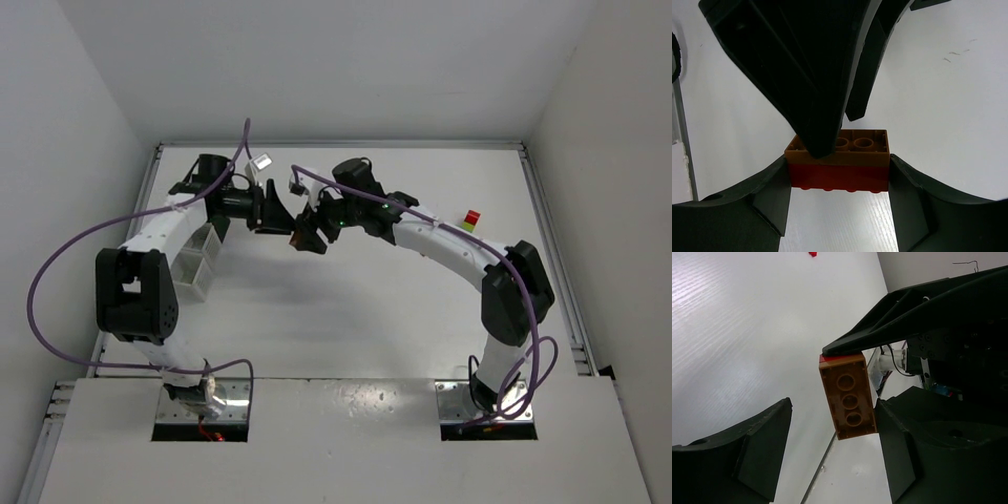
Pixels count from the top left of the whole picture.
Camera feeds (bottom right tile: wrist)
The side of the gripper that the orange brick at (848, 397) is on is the right.
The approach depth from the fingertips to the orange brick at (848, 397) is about 0.2 inches.
